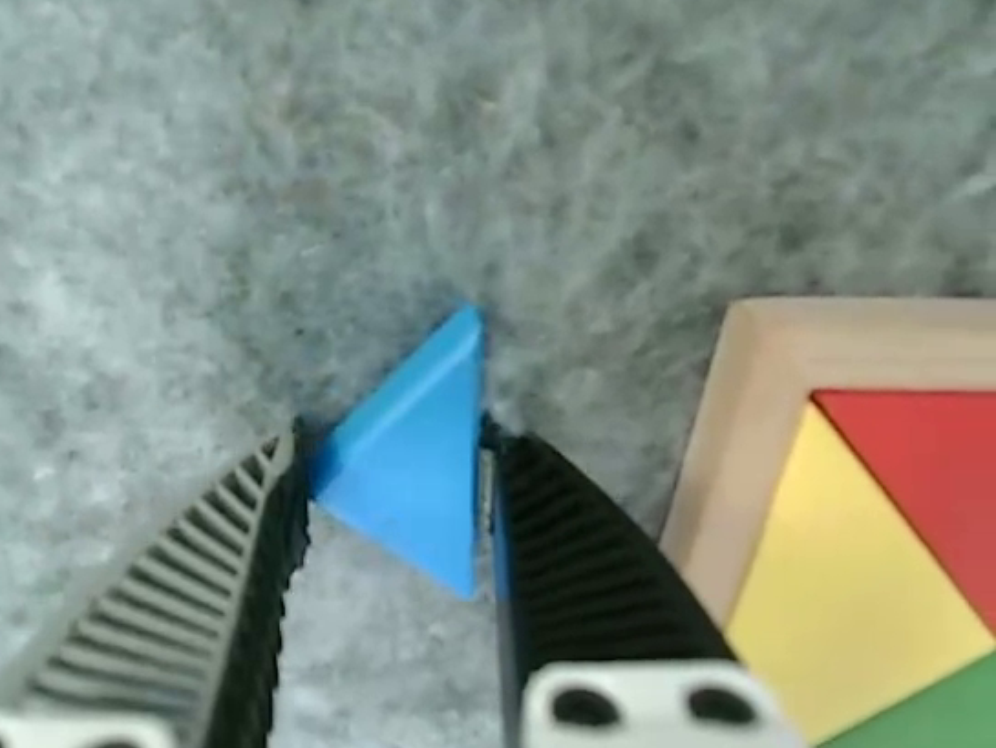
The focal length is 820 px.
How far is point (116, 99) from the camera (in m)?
0.092
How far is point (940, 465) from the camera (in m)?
0.113
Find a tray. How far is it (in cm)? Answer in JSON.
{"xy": [762, 379], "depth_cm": 10.6}
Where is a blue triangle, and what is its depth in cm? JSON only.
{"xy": [412, 458], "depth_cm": 10.9}
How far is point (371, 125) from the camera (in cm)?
9.3
